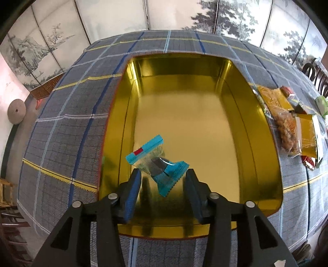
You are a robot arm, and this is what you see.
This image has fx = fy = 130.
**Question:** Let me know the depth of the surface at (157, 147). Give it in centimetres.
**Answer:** Estimated at 13.2 centimetres.

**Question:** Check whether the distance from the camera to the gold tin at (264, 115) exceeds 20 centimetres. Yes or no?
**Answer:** no

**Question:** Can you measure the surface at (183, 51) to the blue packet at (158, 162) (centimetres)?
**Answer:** approx 28.9 centimetres

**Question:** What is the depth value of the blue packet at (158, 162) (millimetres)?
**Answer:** It's about 127 millimetres away.

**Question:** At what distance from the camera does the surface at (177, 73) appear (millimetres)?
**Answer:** The surface at (177, 73) sits about 207 millimetres away.

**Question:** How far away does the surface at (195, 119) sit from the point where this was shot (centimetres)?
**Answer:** 17.2 centimetres or so.

